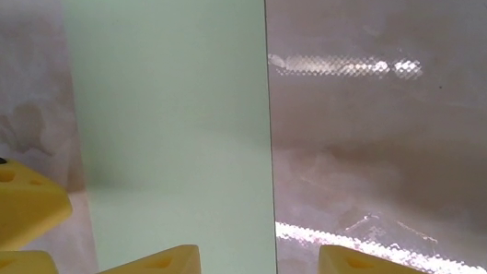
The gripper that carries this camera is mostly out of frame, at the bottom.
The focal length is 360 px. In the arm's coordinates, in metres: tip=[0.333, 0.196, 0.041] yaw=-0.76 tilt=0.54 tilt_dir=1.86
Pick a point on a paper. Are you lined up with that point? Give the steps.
Paper: pixel (166, 84)
Going straight down, the gripper lands at: (304, 213)
Error right in the image ≈ -0.056 m
Error up in the image ≈ 0.041 m
Image right, in the arm's axes = (cos(yaw), sin(yaw)) = (cos(-0.76), sin(-0.76)) = (0.725, -0.689)
Image up, in the arm's axes = (-sin(yaw), cos(yaw)) = (0.689, 0.725)
Move = error right × image right + error up × image up = -0.056 × (0.725, -0.689) + 0.041 × (0.689, 0.725) = (-0.012, 0.068) m
Goal = tip + move = (0.333, 0.196) + (-0.012, 0.068) = (0.321, 0.264) m
Length of the move = √((-0.012)² + 0.068²) = 0.069 m
Lined up (within 0.02 m)? 0.069 ≥ 0.02, so no
